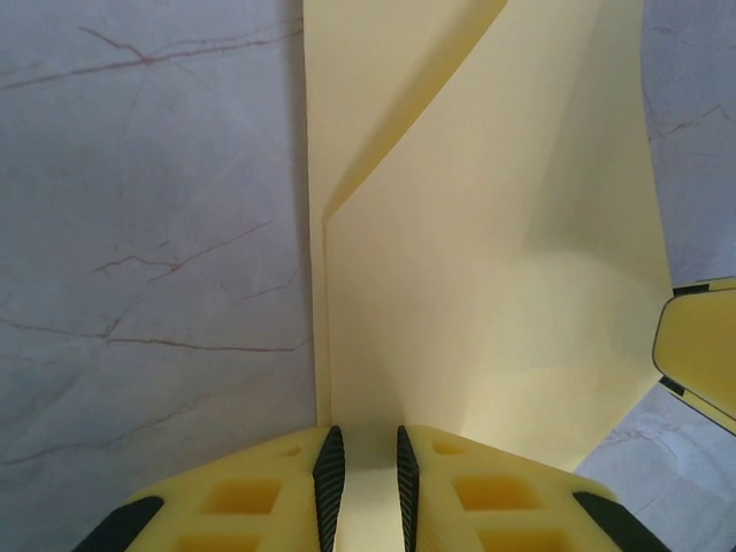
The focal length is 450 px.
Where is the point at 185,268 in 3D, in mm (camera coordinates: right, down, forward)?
(-27, -1, 70)

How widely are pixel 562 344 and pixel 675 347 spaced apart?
0.142 ft

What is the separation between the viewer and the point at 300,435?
3.22 inches

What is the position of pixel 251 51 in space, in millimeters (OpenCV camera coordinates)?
(-17, -34, 68)

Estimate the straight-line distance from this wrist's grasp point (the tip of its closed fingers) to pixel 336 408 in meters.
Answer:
0.01

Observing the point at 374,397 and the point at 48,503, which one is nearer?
the point at 48,503

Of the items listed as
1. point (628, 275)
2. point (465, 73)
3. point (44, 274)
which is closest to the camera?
point (44, 274)

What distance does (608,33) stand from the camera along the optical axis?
110 mm

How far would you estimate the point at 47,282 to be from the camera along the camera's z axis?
0.06m

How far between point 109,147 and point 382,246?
0.05m

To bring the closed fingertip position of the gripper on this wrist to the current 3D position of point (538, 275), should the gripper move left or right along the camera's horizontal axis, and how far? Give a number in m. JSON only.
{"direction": "right", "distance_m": 0.045}

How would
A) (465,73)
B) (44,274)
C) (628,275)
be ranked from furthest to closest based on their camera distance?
(628,275)
(465,73)
(44,274)

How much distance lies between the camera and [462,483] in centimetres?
6.8

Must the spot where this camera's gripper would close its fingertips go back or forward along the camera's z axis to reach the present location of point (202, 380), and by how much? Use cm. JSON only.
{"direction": "back", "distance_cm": 1.7}

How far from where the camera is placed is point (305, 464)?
0.234ft

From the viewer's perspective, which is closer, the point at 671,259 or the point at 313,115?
the point at 313,115

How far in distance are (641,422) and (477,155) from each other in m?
0.13

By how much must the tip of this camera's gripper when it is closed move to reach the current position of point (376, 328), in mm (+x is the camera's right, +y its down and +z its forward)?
(2, -25, 0)

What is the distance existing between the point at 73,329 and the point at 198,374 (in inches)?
0.78

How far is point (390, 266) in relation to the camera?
0.09 metres

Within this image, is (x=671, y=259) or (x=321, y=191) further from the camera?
(x=671, y=259)

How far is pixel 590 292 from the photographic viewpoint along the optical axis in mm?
128

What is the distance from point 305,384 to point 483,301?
0.156 feet

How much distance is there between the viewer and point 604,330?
5.31 inches

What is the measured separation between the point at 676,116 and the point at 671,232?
1.45 inches

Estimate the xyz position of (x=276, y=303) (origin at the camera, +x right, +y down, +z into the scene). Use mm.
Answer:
(-15, 4, 79)

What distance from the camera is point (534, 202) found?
11.0 cm
